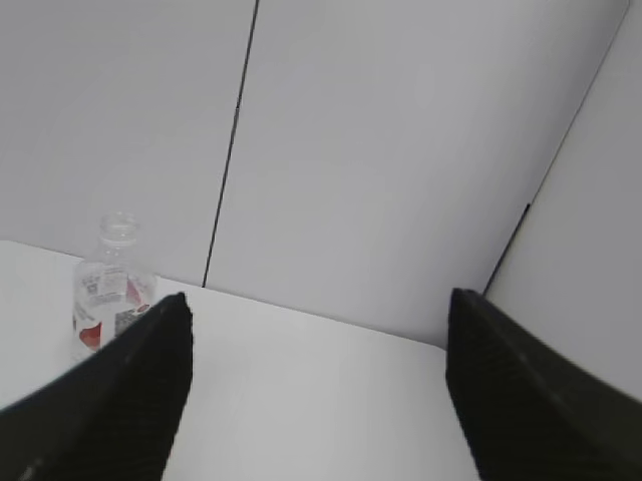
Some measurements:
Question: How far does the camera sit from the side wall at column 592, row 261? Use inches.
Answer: Estimated at 19.1 in.

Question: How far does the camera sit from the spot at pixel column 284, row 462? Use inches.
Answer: Estimated at 19.2 in.

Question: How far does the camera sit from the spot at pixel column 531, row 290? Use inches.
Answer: Estimated at 22.6 in.

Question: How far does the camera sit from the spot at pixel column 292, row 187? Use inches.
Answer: Estimated at 24.3 in.

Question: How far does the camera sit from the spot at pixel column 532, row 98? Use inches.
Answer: Estimated at 21.9 in.

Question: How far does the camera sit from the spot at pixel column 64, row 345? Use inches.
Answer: Estimated at 21.3 in.

